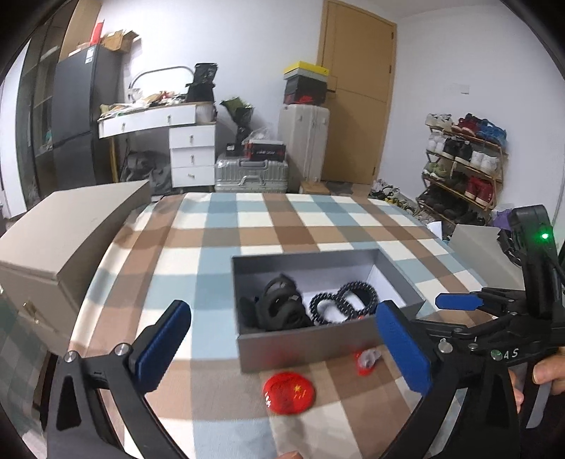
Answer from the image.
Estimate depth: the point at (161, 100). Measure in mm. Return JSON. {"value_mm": 1156}
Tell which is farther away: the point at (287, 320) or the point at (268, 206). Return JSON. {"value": "point at (268, 206)"}
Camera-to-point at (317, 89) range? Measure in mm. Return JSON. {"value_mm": 1377}
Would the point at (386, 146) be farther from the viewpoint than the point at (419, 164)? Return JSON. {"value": true}
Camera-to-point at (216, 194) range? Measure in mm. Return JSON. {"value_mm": 516}
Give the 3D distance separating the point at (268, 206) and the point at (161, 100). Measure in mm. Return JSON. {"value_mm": 1450}
